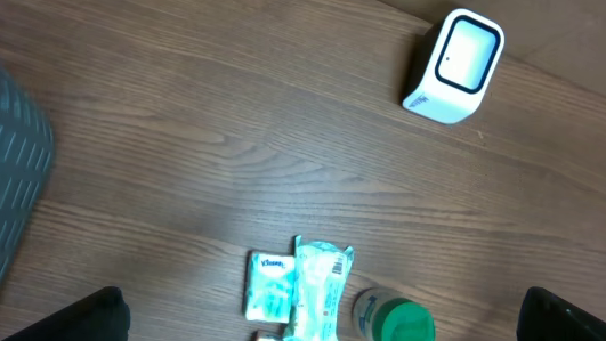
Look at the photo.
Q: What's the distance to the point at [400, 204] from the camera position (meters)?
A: 0.500 meters
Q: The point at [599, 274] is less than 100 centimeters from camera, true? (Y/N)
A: Y
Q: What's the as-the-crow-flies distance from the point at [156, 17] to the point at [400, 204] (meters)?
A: 0.387 meters
